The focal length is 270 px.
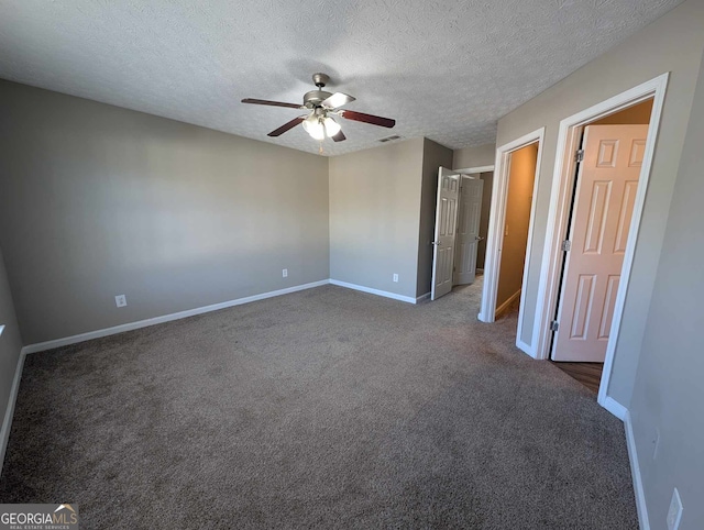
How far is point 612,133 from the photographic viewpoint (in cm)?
211

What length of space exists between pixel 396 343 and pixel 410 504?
163cm

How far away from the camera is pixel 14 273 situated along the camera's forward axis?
2.43 m

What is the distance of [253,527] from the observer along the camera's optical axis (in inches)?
45.3

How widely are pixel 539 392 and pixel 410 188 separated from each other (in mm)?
2928

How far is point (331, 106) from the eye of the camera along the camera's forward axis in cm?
203

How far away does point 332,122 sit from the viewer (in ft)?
6.97

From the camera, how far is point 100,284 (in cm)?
285

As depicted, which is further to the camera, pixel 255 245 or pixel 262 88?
pixel 255 245

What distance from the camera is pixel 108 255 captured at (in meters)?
2.87

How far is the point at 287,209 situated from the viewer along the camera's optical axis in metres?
4.45

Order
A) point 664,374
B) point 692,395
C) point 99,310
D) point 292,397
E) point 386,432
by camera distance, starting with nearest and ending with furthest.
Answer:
1. point 692,395
2. point 664,374
3. point 386,432
4. point 292,397
5. point 99,310

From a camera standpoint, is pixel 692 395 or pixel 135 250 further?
pixel 135 250

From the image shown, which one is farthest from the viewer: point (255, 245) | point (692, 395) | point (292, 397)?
point (255, 245)

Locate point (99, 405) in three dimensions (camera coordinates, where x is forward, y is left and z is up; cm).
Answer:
(189, 180, -100)

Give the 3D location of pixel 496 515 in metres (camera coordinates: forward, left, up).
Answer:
(1.19, -0.65, -1.13)

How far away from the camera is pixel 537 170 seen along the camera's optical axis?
8.15ft

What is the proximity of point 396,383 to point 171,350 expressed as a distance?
2.24m

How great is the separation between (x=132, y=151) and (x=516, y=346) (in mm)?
4638

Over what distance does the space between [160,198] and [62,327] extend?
64.3 inches

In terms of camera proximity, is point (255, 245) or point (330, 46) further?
point (255, 245)

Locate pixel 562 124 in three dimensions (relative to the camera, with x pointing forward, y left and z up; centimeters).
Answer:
(217, -172, 115)

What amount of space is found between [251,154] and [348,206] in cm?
178
